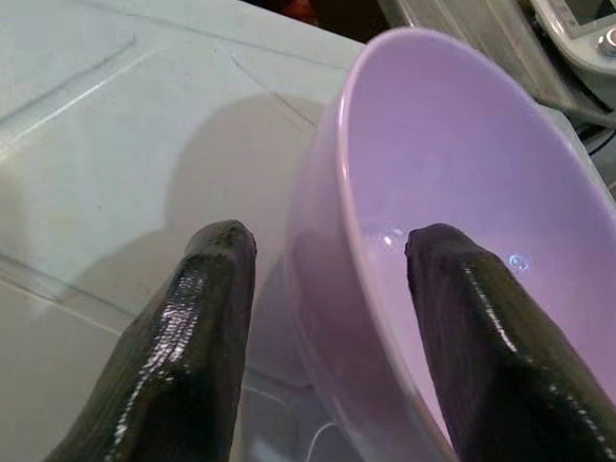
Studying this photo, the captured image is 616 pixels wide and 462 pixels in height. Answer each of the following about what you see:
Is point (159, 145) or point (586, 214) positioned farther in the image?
point (586, 214)

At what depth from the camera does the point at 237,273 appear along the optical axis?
0.079m

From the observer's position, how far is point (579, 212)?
6.92 inches

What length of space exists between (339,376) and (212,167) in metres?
0.087

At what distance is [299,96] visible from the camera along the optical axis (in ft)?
0.615

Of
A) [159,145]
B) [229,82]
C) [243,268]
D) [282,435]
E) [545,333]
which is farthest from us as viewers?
[229,82]

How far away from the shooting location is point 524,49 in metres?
0.432

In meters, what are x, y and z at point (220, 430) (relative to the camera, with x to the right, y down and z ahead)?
(-0.014, 0.032, 0.069)

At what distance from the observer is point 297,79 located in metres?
0.191

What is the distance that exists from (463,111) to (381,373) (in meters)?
0.117

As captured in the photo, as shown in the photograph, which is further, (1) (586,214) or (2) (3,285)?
(1) (586,214)

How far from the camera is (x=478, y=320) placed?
6.6 centimetres

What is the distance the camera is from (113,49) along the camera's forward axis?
141mm

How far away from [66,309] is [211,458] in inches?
2.15

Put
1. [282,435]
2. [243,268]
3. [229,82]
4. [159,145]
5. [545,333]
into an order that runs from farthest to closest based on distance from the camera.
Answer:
1. [229,82]
2. [159,145]
3. [282,435]
4. [243,268]
5. [545,333]

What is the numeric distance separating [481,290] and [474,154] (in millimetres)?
118

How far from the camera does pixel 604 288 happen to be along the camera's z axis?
6.80 inches

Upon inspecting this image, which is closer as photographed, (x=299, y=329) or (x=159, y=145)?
(x=299, y=329)

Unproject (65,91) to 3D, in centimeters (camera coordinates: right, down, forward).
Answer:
(-7.0, -4.1, 12.5)

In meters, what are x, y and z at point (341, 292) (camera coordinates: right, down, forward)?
(0.006, 0.012, 0.082)

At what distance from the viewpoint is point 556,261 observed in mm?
181

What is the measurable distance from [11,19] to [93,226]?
0.069 metres

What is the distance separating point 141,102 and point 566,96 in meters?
0.465
